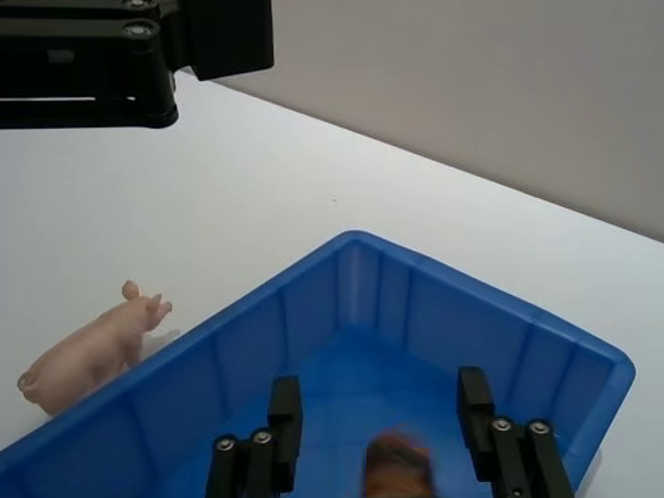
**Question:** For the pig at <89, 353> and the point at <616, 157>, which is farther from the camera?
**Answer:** The point at <616, 157> is farther.

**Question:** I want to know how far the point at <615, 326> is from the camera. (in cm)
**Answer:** Approximately 36.0 cm.

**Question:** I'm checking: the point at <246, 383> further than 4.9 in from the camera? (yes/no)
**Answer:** Yes

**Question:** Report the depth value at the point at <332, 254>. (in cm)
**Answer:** The camera is 31.1 cm from the point at <332, 254>.

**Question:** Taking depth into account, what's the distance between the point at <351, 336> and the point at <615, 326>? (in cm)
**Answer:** About 19.0 cm, straight-line.

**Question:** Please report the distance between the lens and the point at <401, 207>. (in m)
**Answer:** Somewhere near 0.484 m.

